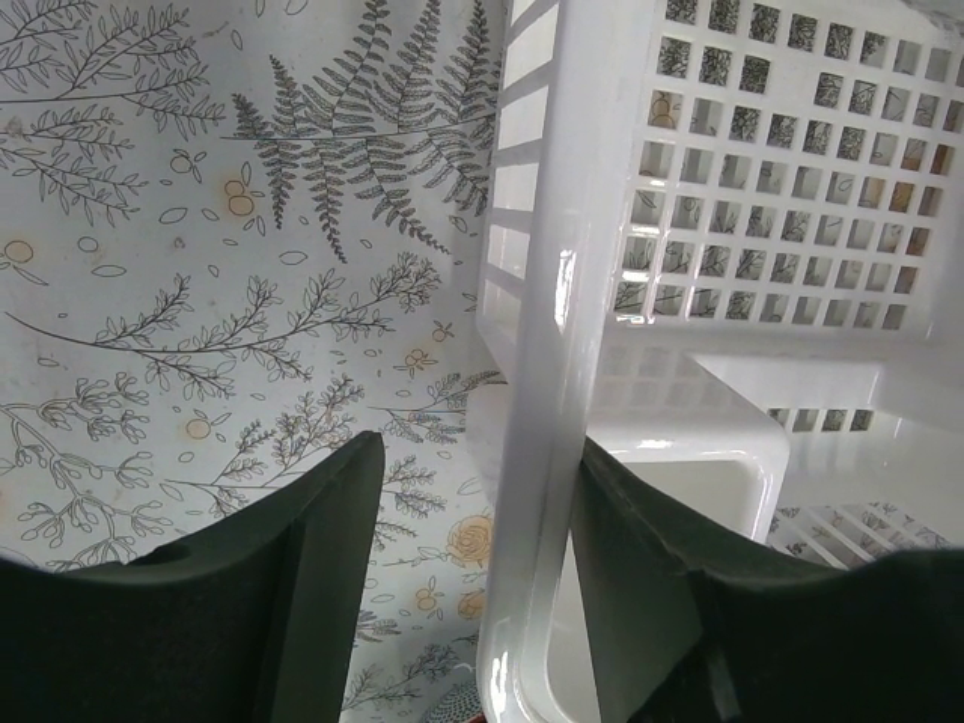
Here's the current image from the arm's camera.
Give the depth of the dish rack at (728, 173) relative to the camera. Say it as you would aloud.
Two hundred fifty-seven millimetres
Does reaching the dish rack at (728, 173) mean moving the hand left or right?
Right
